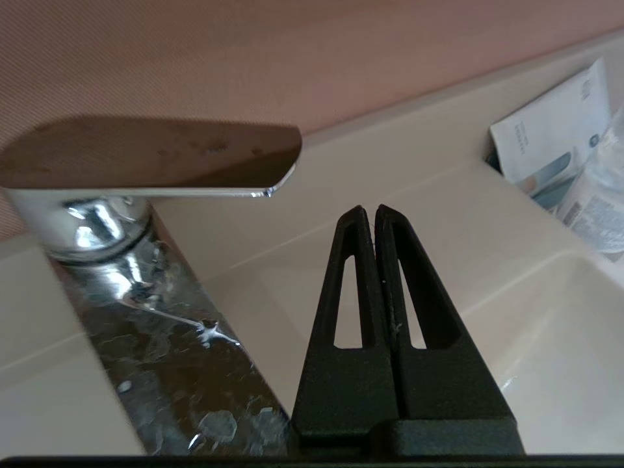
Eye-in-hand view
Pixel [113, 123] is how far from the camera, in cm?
approximately 18.0 centimetres
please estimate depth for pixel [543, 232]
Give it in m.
approximately 0.345 metres
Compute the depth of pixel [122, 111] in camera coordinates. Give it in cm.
approximately 23.9 centimetres
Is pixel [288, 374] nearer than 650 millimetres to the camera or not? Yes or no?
yes
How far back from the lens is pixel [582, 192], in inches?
approximately 13.0 inches
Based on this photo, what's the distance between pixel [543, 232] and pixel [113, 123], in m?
approximately 0.323 metres
